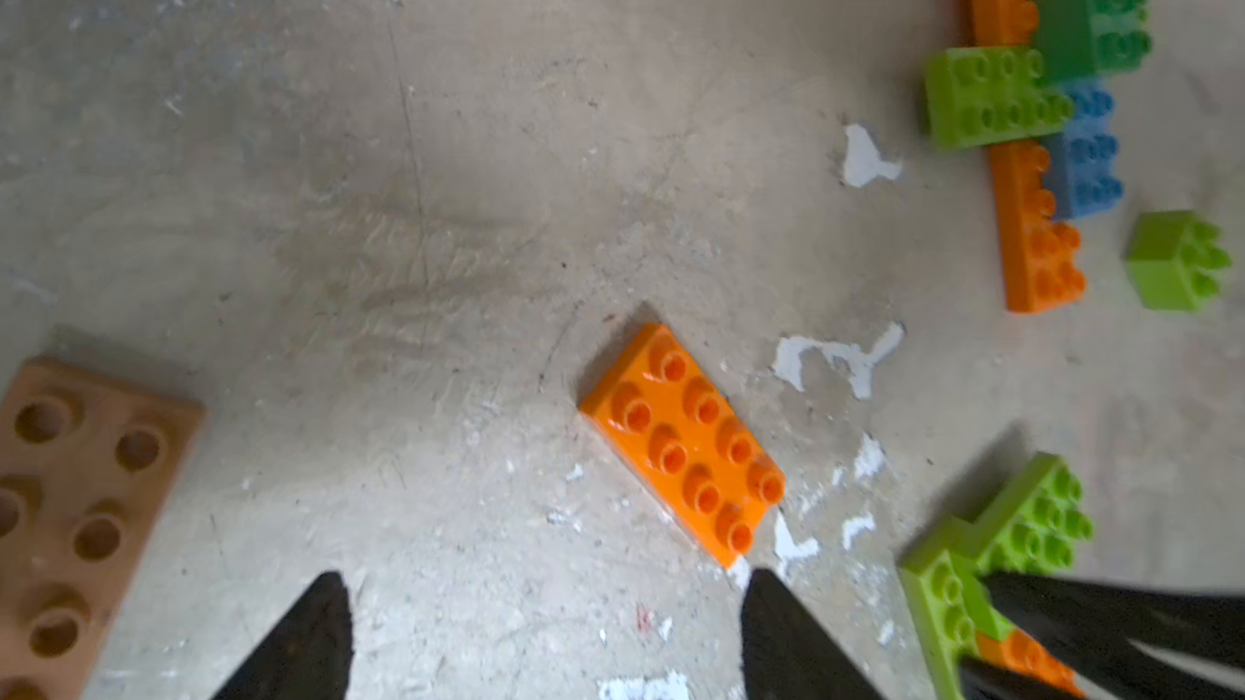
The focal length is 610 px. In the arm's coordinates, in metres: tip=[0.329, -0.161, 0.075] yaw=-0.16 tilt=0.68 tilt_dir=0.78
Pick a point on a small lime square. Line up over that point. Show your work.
Small lime square: at (1179, 261)
Going straight down, the gripper lands at: (446, 495)
Offset right in the picture ≈ 0.325 m
Offset up in the picture ≈ 0.060 m
Picture right, in the arm's axes = (cos(yaw), sin(yaw)) = (cos(-0.16), sin(-0.16)) = (0.987, -0.159)
Picture up, in the arm's axes = (-sin(yaw), cos(yaw)) = (0.159, 0.987)
Move = offset right × picture right + offset up × picture up = 0.325 × (0.987, -0.159) + 0.060 × (0.159, 0.987) = (0.330, 0.008) m
Target = tip + move = (0.329, -0.161) + (0.330, 0.008) = (0.659, -0.153) m
Length of the move = √(0.330² + 0.008²) = 0.330 m
Already lined up (within 0.02 m)? 0.330 ≥ 0.02, so no
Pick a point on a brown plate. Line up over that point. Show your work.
Brown plate: at (20, 565)
Going straight down, the gripper lands at: (446, 495)
Offset right in the picture ≈ -0.081 m
Offset up in the picture ≈ 0.001 m
Picture right, in the arm's axes = (cos(yaw), sin(yaw)) = (cos(-0.16), sin(-0.16)) = (0.987, -0.159)
Picture up, in the arm's axes = (-sin(yaw), cos(yaw)) = (0.159, 0.987)
Move = offset right × picture right + offset up × picture up = -0.081 × (0.987, -0.159) + 0.001 × (0.159, 0.987) = (-0.080, 0.014) m
Target = tip + move = (0.329, -0.161) + (-0.080, 0.014) = (0.249, -0.147) m
Length of the move = √((-0.080)² + 0.014²) = 0.081 m
Already lined up (within 0.02 m)? 0.081 ≥ 0.02, so no
